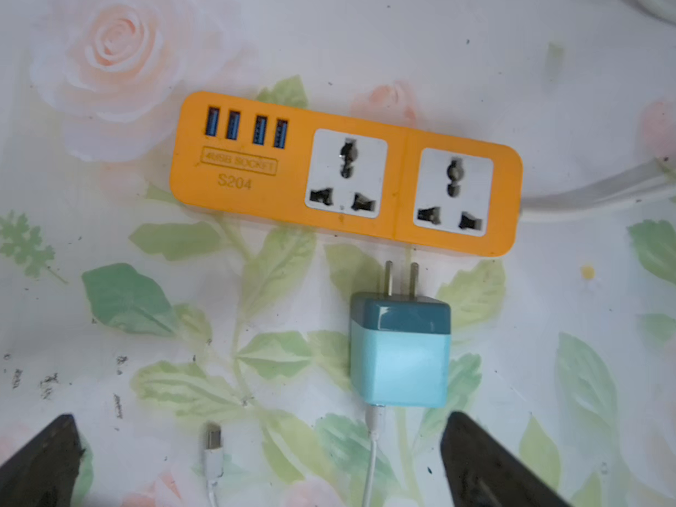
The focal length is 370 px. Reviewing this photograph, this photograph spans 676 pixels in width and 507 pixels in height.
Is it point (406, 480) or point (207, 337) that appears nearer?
point (207, 337)

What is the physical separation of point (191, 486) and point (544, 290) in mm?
209

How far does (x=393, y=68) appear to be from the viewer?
0.210 m

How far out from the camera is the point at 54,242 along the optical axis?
0.548 feet

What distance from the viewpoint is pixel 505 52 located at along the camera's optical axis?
22.5 cm

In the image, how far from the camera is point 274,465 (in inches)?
7.60

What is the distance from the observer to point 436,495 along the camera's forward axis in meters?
0.212

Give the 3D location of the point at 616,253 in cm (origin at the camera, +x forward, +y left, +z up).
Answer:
(23.7, -14.8, 0.1)

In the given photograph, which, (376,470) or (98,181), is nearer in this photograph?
(98,181)

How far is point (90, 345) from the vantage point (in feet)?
0.562

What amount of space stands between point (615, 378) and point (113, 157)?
29.0 centimetres

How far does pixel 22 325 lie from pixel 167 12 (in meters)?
0.173

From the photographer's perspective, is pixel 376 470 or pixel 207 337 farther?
pixel 376 470

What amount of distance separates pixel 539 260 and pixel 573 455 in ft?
0.316

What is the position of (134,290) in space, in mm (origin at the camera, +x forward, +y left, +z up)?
(176, 105, -18)

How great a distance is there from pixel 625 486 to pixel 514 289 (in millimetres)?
110

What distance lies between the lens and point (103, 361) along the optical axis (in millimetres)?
173

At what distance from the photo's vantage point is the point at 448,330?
186 mm

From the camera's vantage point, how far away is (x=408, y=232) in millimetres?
177

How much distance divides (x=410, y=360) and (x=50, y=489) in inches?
5.62

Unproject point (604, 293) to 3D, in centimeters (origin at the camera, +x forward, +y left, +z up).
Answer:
(23.5, -14.0, -1.9)
